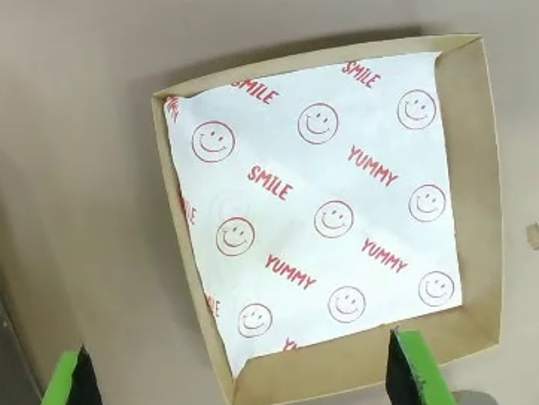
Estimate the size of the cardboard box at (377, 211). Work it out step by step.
True size ≈ 13.8 cm
Endpoints: (180, 251), (498, 187)
Apparent size = √((498 - 180)² + (251 - 187)²) = 324 px
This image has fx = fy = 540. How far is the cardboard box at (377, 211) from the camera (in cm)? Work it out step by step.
Distance from the camera = focal length × true size / apparent size = 540 × 13.8 / 324 = 23.0 cm
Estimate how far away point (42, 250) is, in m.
0.237
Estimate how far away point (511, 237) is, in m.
0.256
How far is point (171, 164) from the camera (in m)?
0.207
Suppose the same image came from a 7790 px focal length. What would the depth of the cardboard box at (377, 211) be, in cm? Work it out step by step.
Distance from the camera = focal length × true size / apparent size = 7790 × 13.8 / 324 = 331.8 cm
